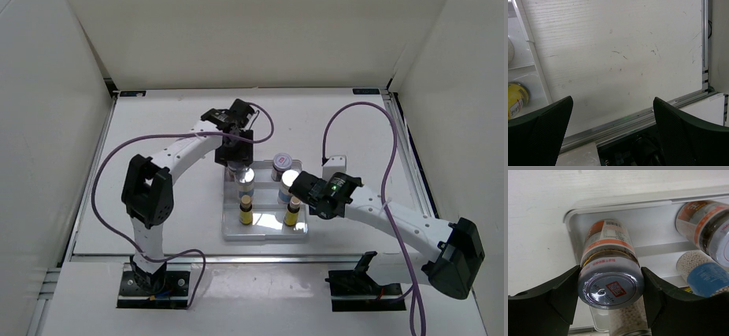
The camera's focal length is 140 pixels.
**Question:** Is 7.3 cm more than the distance from the fingertips to the yellow bottle at (515,99)? Answer yes or no.
**Answer:** no

